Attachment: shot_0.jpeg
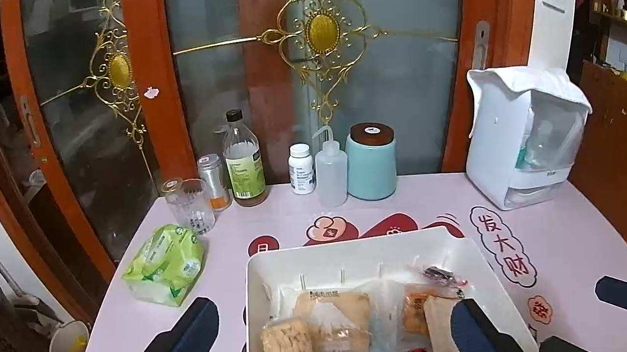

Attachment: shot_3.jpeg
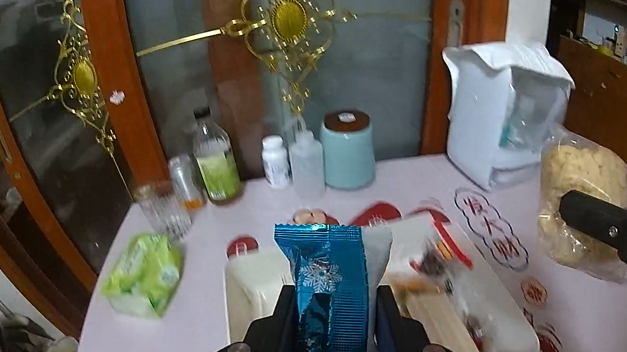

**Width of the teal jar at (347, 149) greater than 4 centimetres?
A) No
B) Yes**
B) Yes

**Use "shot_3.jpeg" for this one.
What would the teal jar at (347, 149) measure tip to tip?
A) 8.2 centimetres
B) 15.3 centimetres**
B) 15.3 centimetres

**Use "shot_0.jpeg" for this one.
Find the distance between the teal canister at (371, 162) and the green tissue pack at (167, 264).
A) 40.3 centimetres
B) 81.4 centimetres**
A) 40.3 centimetres

